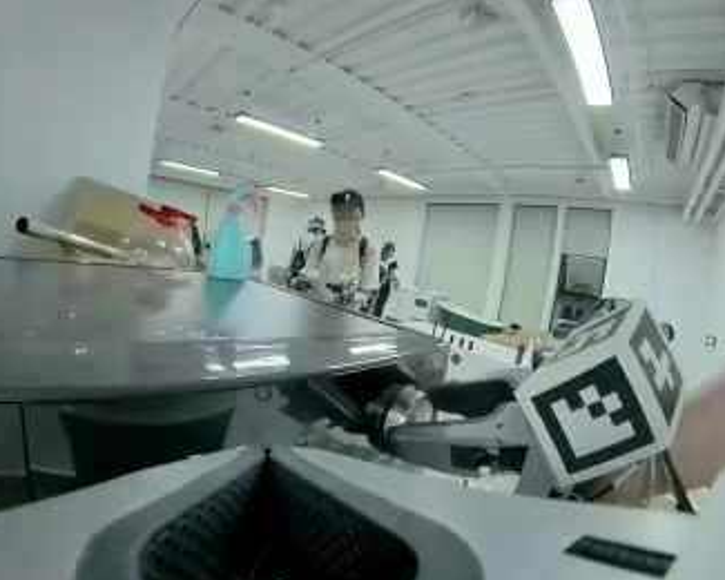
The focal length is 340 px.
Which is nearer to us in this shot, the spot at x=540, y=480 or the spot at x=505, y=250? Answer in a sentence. Between the spot at x=540, y=480 and the spot at x=505, y=250, the one closer to the camera is the spot at x=540, y=480.
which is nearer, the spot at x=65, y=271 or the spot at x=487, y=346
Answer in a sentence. Weighing the spot at x=65, y=271 against the spot at x=487, y=346 for camera distance, the nearer is the spot at x=65, y=271.
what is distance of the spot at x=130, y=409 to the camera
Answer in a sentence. From the lens, the spot at x=130, y=409 is about 128 mm away.
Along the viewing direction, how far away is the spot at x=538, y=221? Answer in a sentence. In camera coordinates, the spot at x=538, y=221 has a depth of 5608 mm.
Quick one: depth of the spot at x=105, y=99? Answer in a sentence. The spot at x=105, y=99 is at a depth of 1144 mm.
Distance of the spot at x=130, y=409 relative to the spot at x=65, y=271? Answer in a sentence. Taking depth into account, the spot at x=65, y=271 and the spot at x=130, y=409 are 424 mm apart.
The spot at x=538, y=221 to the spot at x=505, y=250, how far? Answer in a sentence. The spot at x=538, y=221 and the spot at x=505, y=250 are 768 mm apart.
